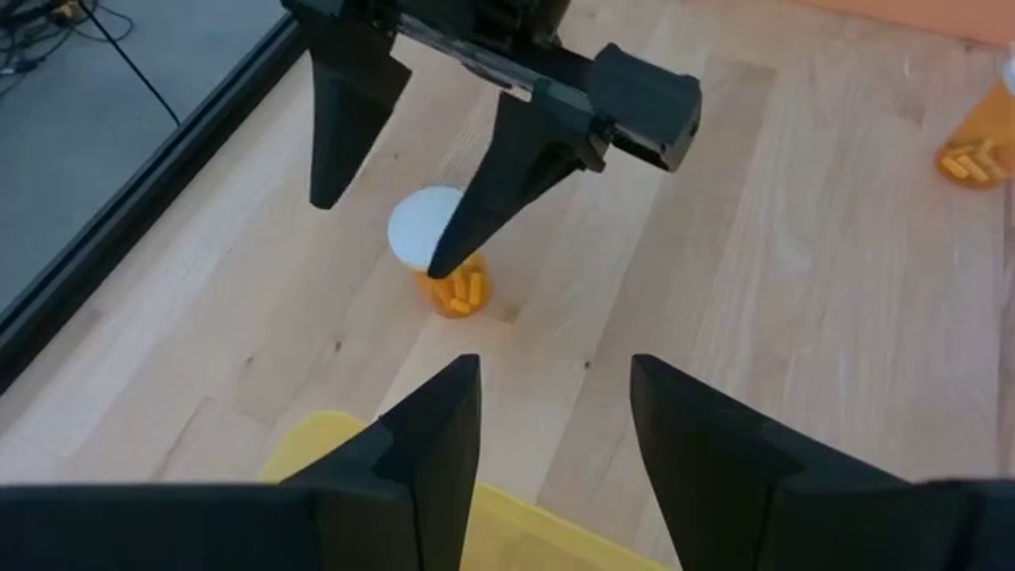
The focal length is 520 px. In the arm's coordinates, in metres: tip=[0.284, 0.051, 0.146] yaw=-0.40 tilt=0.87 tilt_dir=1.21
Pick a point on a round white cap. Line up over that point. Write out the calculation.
Round white cap: at (419, 226)
Spot straight below the gripper: (553, 491)
Gap right in the image ≈ -0.058 m
Gap up in the image ≈ 0.107 m
Image right, in the arm's axes = (cos(yaw), sin(yaw)) = (cos(-0.40), sin(-0.40)) = (0.921, -0.389)
Image up, in the arm's axes = (-sin(yaw), cos(yaw)) = (0.389, 0.921)
Move = gap right × image right + gap up × image up = -0.058 × (0.921, -0.389) + 0.107 × (0.389, 0.921) = (-0.012, 0.121) m
New position = tip + move = (0.284, 0.051) + (-0.012, 0.121) = (0.272, 0.172) m
Length of the move = √((-0.012)² + 0.121²) = 0.122 m
Lined up to begin with (within 0.02 m)? 0.122 ≥ 0.02, so no
